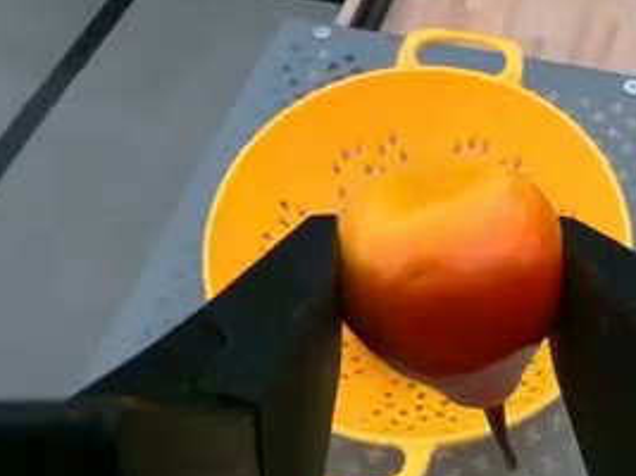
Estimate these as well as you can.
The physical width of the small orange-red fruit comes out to 26 millimetres.
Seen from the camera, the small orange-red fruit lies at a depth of 86 millimetres.
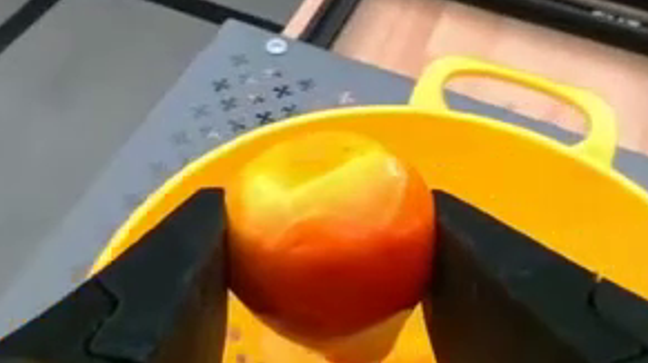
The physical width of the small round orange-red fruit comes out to 28 millimetres.
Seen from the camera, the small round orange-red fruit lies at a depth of 86 millimetres.
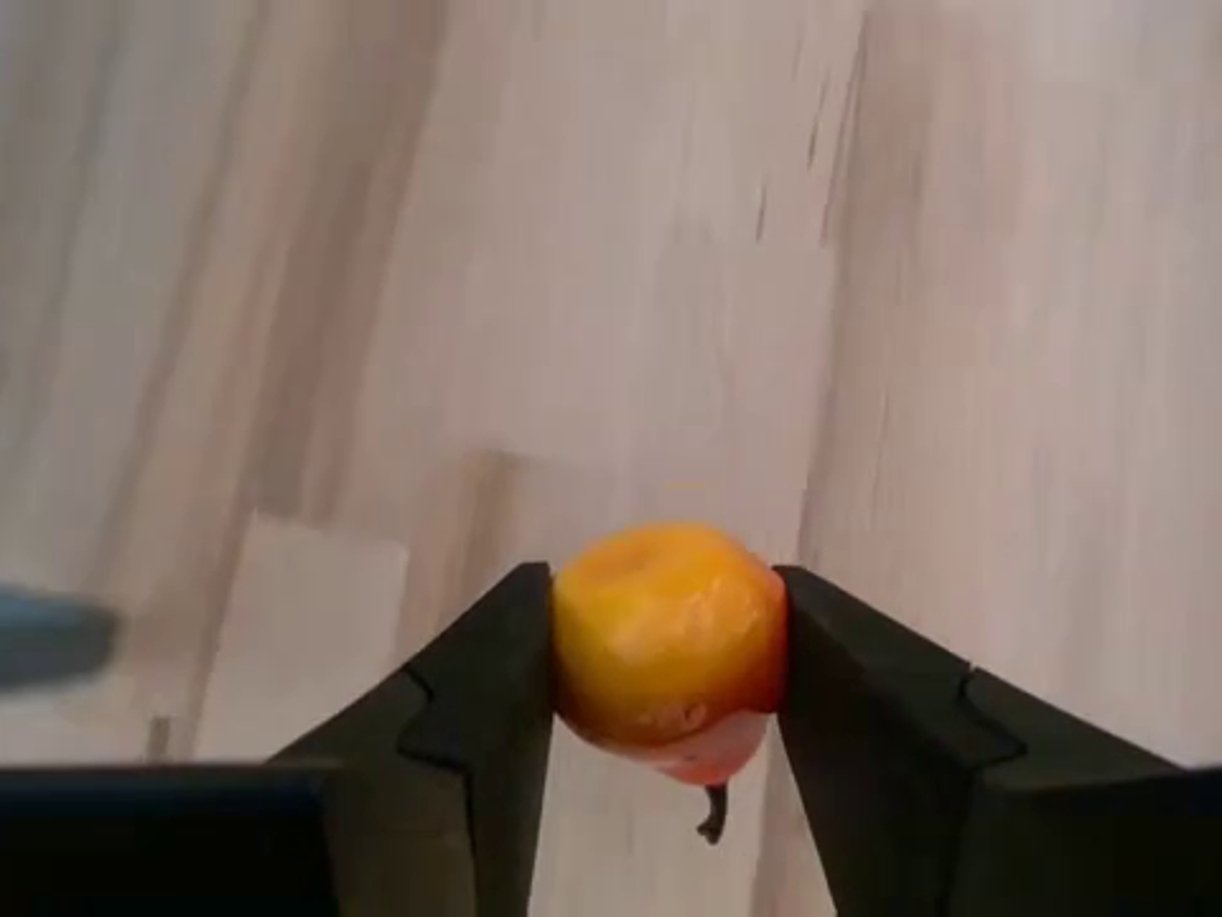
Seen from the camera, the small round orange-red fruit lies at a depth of 85 millimetres.
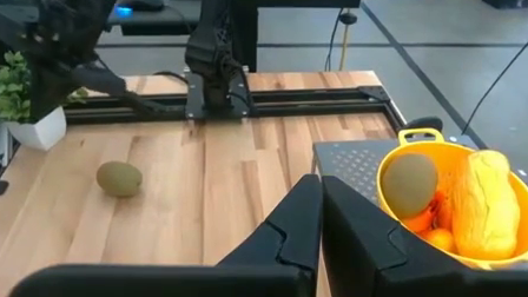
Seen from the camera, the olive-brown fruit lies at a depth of 596 millimetres.
